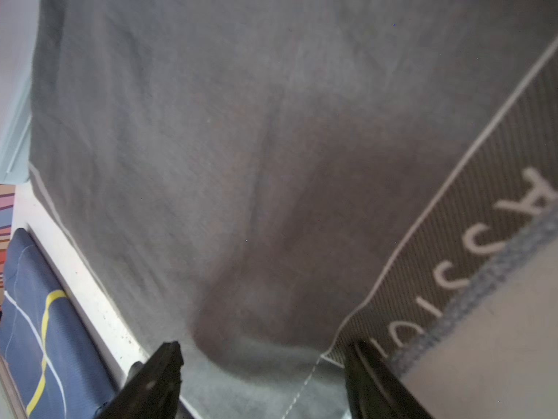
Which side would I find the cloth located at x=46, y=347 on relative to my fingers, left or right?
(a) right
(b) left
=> (b) left
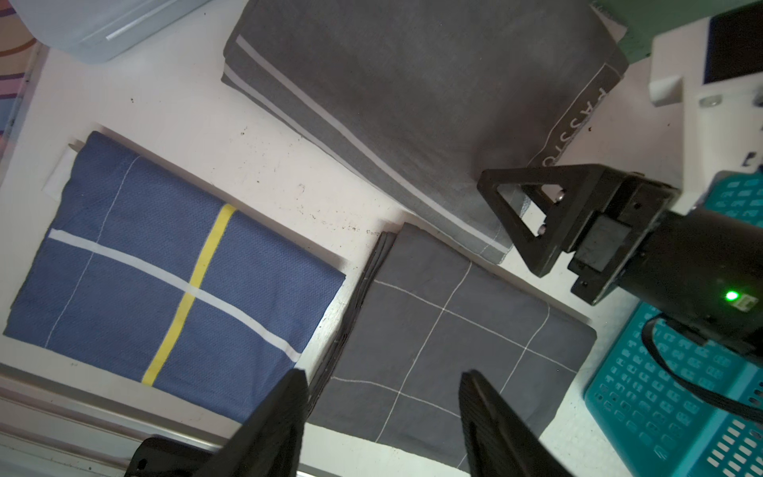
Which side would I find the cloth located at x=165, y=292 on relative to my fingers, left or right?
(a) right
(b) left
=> (b) left
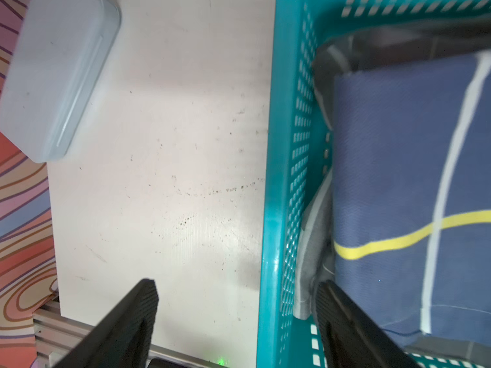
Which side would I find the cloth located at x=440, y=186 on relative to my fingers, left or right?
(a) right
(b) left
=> (a) right
